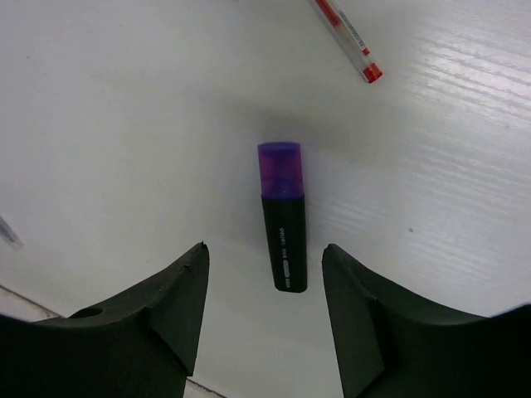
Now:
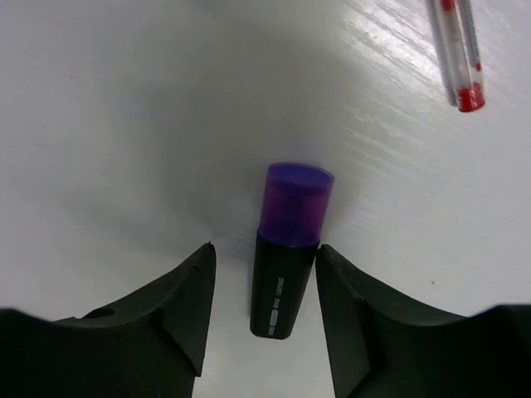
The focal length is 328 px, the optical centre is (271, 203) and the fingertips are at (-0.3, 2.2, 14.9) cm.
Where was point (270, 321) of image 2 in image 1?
[284, 272]
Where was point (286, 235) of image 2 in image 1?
[280, 191]
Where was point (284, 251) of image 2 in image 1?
[281, 205]
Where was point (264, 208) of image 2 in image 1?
[261, 174]
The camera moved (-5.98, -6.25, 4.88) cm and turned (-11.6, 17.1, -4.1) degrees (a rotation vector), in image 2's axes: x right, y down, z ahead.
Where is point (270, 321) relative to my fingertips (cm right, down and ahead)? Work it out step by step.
Match in image 1: (284, 272)
Lens distortion: small
Without the rotation = (284, 272) rotated by (11.6, -17.1, 4.1) degrees = (182, 203)
Shift in y = 203 − 321 = -118 px
Pixels from centre = 203 − 203 = 0 px
Depth = (focal length × move down − pixels from centre × move ahead) ÷ shift = (328 × (-6.25) − 0 × 4.88) ÷ (-118) = (-2050 − 0) ÷ (-118) = -2050 ÷ (-118) = 17.4 cm
Right of the camera = (x − centre x) × depth ÷ focal length = (270 − 271) × 17.4 ÷ 328 = -0.1 cm
Down from the camera = (y − centre y) × depth ÷ focal length = (321 − 203) × 17.4 ÷ 328 = 6.3 cm
Offset = (right, down, depth) − fingertips = (-0.1, 6.3, 17.4) − (-0.3, 2.2, 14.9) = (0.2, 4.1, 2.5) cm
Between the fingers? no
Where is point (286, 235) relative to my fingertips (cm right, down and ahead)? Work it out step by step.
Match in image 1: (280, 191)
Lens distortion: small
Without the rotation = (280, 191) rotated by (11.6, -17.1, 4.1) degrees = (182, 118)
Shift in y = 118 − 235 = -117 px
Pixels from centre = 118 − 203 = -85 px
Depth = (focal length × move down − pixels from centre × move ahead) ÷ shift = (328 × (-6.25) − (-85) × 4.88) ÷ (-117) = (-2050 − (-414.8)) ÷ (-117) = -1635.2 ÷ (-117) = 14.0 cm
Right of the camera = (x − centre x) × depth ÷ focal length = (286 − 271) × 14.0 ÷ 328 = 0.6 cm
Down from the camera = (y − centre y) × depth ÷ focal length = (235 − 203) × 14.0 ÷ 328 = 1.4 cm
Offset = (right, down, depth) − fingertips = (0.6, 1.4, 14.0) − (-0.3, 2.2, 14.9) = (0.9, -0.8, -0.9) cm
Between the fingers? maybe
